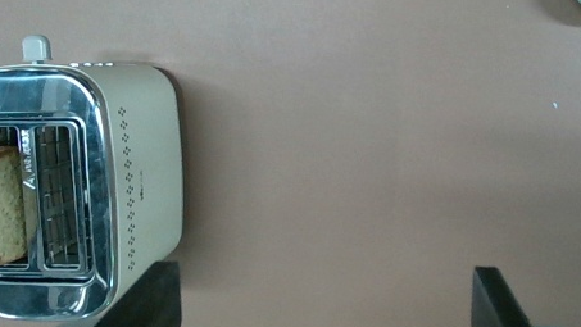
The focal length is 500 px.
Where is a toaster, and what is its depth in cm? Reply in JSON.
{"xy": [92, 128], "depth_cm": 46.7}
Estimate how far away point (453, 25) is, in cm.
60.8
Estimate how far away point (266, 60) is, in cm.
62.7
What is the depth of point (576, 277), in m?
0.622
